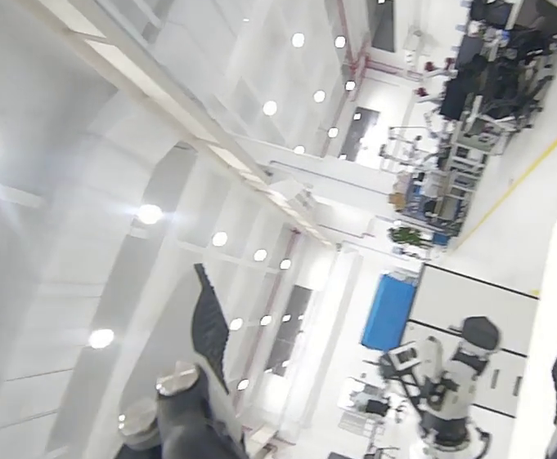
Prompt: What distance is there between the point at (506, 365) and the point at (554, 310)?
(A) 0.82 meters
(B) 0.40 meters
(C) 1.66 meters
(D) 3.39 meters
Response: (C)

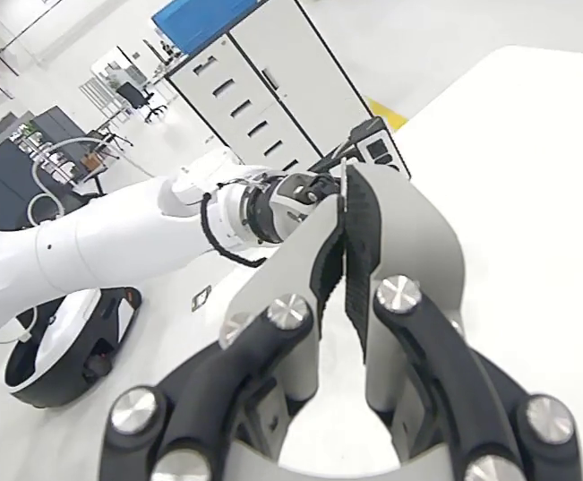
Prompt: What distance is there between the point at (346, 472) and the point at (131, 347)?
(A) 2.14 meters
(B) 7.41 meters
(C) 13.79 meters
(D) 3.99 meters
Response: (A)

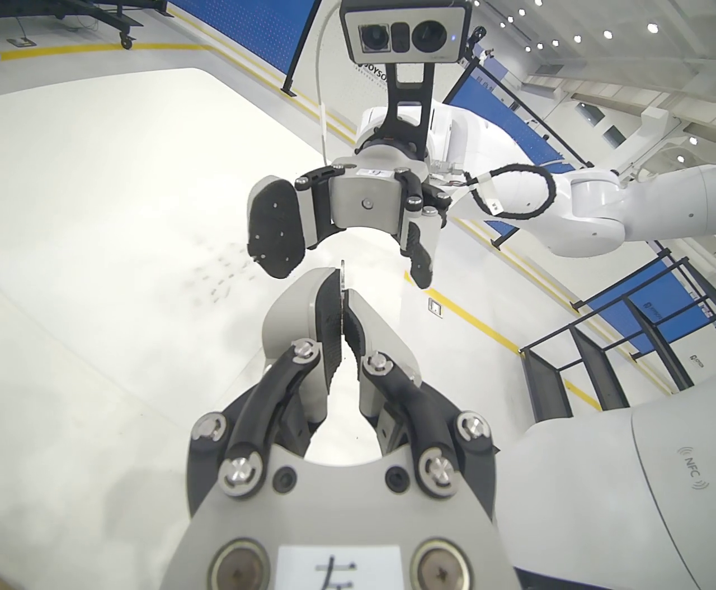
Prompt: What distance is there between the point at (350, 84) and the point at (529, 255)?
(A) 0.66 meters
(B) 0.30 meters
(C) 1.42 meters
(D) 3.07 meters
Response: (D)

